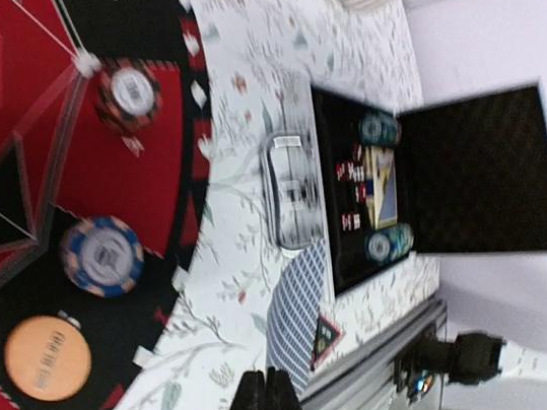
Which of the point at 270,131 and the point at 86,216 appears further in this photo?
the point at 270,131

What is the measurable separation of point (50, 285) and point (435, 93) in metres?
0.813

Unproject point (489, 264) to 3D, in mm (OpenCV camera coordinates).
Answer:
(469, 127, 643)

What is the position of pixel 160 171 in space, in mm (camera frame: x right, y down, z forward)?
(-73, -22, 216)

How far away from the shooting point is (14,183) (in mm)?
146

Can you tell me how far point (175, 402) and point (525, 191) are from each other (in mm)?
411

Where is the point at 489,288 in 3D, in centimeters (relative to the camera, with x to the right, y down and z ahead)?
(47.4, 18.1, 64.2)

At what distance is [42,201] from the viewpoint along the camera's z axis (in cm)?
15.7

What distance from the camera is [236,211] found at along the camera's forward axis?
0.266 meters

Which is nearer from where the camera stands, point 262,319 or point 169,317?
point 169,317

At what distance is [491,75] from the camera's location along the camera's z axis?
62.6 centimetres

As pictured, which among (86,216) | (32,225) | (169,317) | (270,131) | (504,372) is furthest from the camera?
(504,372)

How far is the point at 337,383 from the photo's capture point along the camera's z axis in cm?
36.1

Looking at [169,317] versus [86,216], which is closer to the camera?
[86,216]

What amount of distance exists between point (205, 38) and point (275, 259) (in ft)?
0.635

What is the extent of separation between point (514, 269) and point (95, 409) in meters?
0.760

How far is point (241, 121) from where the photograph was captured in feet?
0.906

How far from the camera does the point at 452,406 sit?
26.24 inches

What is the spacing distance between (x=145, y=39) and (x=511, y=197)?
1.340ft

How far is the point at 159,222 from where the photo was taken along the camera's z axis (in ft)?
0.695

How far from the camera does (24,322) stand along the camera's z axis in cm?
14.1

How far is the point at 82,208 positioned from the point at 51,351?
0.271 feet

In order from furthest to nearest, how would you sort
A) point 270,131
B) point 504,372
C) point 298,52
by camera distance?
point 504,372, point 298,52, point 270,131
